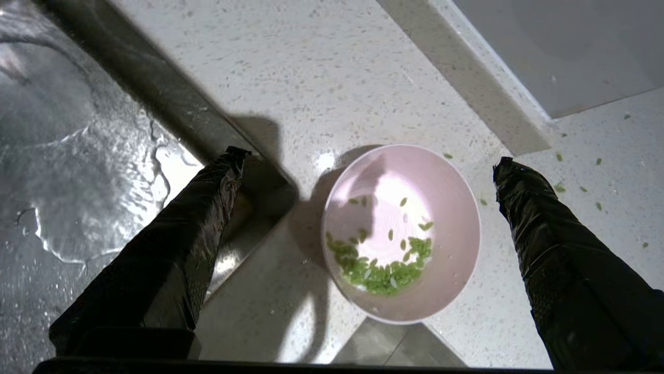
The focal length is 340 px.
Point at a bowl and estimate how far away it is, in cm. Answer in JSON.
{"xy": [400, 233], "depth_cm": 26.8}
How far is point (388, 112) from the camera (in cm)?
27.2
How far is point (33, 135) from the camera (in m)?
0.363
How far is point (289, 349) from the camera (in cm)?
22.9
